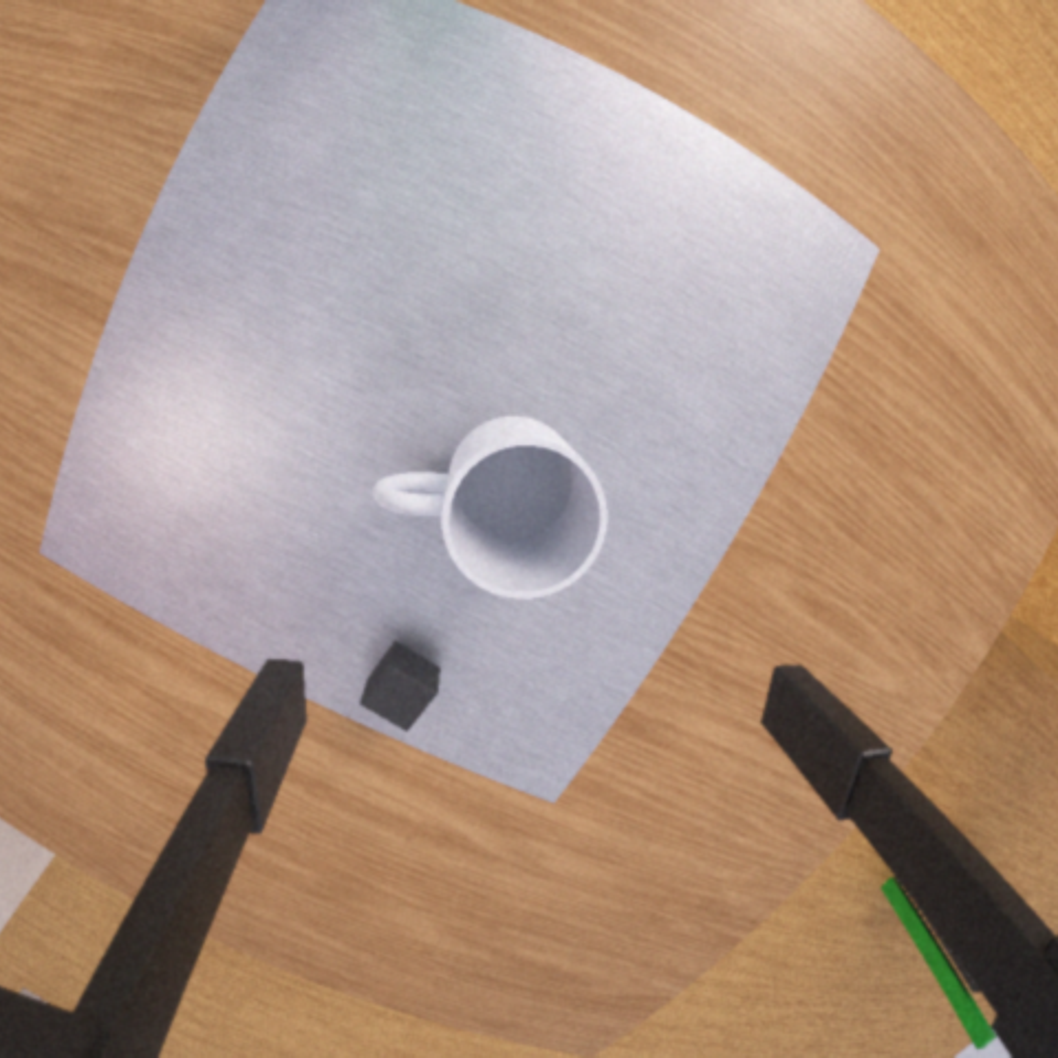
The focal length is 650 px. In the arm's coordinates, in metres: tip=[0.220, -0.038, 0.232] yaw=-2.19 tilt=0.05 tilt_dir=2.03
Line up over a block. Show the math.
Block: pixel (402, 686)
Going straight down, the gripper lands at: (499, 471)
Offset right in the picture ≈ -0.052 m
Offset up in the picture ≈ -0.125 m
Picture right, in the arm's axes = (cos(yaw), sin(yaw)) = (cos(-2.19), sin(-2.19)) = (-0.580, -0.814)
Picture up, in the arm's axes = (-sin(yaw), cos(yaw)) = (0.814, -0.580)
Move = offset right × picture right + offset up × picture up = -0.052 × (-0.580, -0.814) + (-0.125) × (0.814, -0.580) = (-0.072, 0.115) m
Target = tip + move = (0.220, -0.038) + (-0.072, 0.115) = (0.148, 0.077) m
Length of the move = √((-0.072)² + 0.115²) = 0.136 m
Lined up to begin with (within 0.02 m)? 0.136 ≥ 0.02, so no
